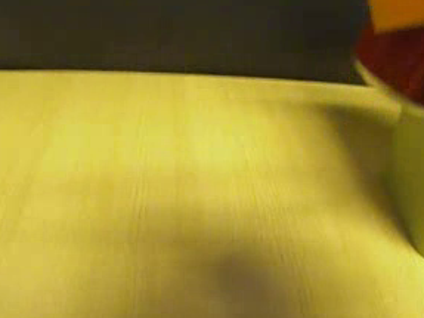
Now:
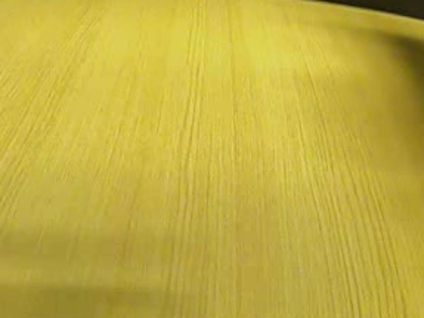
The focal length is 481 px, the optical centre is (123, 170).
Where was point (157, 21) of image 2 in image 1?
[109, 107]
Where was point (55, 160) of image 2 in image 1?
[28, 240]
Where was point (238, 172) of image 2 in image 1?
[184, 242]
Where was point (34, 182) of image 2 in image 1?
[13, 259]
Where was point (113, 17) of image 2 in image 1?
[70, 104]
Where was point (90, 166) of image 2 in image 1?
[59, 244]
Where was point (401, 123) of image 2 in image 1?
[329, 185]
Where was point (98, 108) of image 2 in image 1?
[62, 192]
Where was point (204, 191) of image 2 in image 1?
[156, 260]
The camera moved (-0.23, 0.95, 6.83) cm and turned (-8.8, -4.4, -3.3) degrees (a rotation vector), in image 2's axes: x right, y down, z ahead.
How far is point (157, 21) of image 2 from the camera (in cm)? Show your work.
Same point in image 1: (109, 107)
Lens distortion: too large to triangulate
Depth by eye: about 55.4 cm
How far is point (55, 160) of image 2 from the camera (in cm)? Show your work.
Same point in image 1: (28, 240)
Lens distortion: too large to triangulate
Depth by eye: about 36.0 cm
